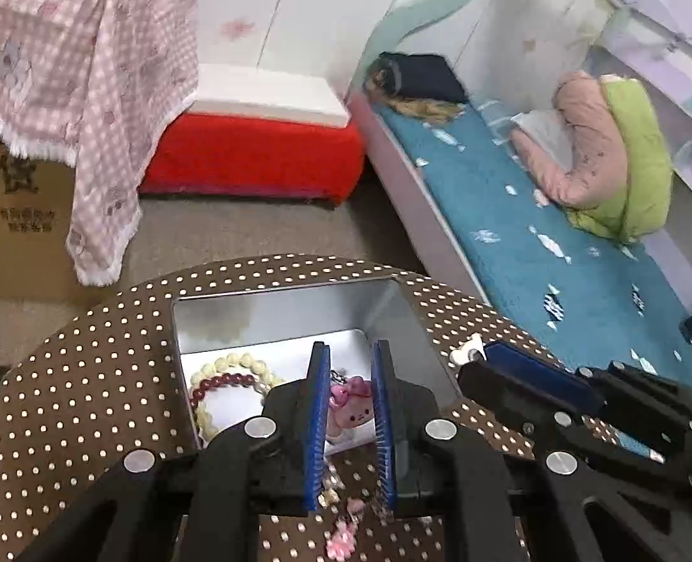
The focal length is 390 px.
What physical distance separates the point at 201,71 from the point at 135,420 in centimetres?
124.8

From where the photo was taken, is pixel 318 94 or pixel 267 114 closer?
pixel 267 114

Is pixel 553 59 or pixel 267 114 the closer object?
pixel 267 114

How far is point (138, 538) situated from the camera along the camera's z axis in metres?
0.05

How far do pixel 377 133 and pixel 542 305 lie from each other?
79.4cm

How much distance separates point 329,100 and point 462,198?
22.72 inches

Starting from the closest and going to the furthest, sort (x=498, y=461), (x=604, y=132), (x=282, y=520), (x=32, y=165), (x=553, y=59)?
(x=498, y=461), (x=282, y=520), (x=32, y=165), (x=604, y=132), (x=553, y=59)

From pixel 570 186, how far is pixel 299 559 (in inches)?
56.13

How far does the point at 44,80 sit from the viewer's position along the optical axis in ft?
1.34

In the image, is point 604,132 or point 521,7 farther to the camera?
point 521,7

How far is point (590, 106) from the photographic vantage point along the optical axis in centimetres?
116.6

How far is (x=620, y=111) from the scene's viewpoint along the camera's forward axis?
1.11 metres

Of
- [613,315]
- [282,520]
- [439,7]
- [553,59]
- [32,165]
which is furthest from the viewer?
[553,59]

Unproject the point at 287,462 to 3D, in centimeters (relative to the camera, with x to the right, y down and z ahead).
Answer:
(-1.2, 3.6, 7.2)

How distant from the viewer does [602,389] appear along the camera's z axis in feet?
0.48

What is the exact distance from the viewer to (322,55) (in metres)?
1.31

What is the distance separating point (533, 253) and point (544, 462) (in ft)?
3.57

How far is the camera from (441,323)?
340 mm

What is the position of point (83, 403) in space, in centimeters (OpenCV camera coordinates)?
(-16.1, 7.8, 19.6)

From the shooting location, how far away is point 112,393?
208mm

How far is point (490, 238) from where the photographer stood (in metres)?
1.00

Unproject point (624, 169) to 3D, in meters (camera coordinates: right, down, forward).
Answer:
(0.993, -0.381, 1.113)

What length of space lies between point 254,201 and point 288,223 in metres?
0.15
